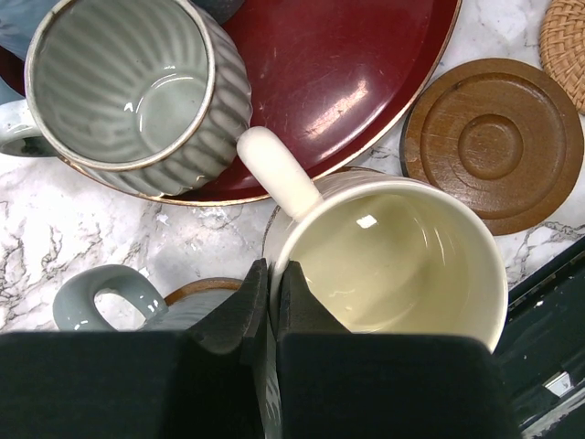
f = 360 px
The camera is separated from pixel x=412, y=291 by 18.2 cm.
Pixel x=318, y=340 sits 3.4 cm from the camera.
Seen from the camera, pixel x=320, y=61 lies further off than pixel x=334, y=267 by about 4.4 cm.
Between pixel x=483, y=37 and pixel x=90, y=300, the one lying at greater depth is pixel x=483, y=37.
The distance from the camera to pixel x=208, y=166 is 18.3 cm.
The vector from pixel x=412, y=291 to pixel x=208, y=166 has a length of 12.1 cm.
